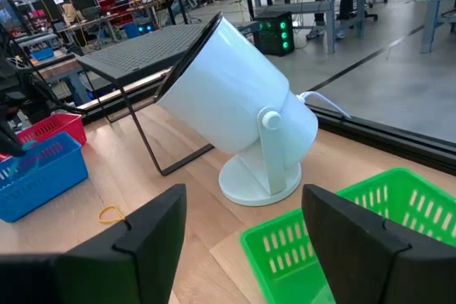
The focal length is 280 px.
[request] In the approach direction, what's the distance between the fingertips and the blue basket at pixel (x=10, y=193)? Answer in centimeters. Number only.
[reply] 23.7
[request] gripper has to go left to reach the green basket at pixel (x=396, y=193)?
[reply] no
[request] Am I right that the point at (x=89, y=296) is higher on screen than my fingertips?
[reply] no
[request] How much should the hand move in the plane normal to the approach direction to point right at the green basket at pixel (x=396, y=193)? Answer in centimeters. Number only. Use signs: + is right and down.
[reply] (13.8, 6.2)
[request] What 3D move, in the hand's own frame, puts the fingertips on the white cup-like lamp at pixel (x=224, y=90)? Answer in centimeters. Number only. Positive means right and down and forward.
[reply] (-0.9, -2.0, 14.1)
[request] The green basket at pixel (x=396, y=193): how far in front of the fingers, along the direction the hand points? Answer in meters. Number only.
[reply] 0.112
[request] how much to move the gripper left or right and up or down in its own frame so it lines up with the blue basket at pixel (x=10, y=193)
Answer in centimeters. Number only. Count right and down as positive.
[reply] (-30.4, 13.4)
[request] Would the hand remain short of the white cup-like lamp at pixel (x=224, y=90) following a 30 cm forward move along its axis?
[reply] no
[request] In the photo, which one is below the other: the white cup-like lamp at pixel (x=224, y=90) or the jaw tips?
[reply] the jaw tips
